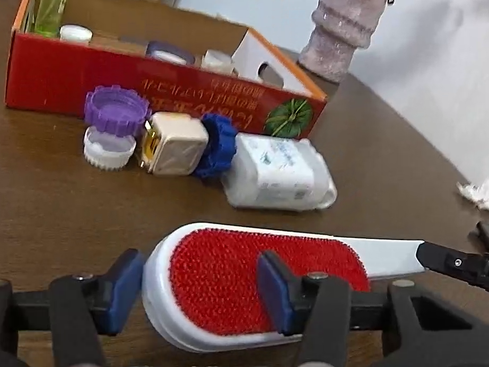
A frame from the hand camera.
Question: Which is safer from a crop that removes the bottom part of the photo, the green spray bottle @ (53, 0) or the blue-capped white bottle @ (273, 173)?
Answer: the green spray bottle

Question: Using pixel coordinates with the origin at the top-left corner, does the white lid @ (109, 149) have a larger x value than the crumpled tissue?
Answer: no

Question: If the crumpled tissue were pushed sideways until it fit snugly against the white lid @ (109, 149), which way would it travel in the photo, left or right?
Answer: left

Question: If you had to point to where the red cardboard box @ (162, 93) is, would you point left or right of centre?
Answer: left

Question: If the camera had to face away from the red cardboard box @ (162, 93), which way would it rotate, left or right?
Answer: right

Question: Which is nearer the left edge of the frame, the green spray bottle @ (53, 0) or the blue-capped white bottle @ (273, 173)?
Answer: the green spray bottle

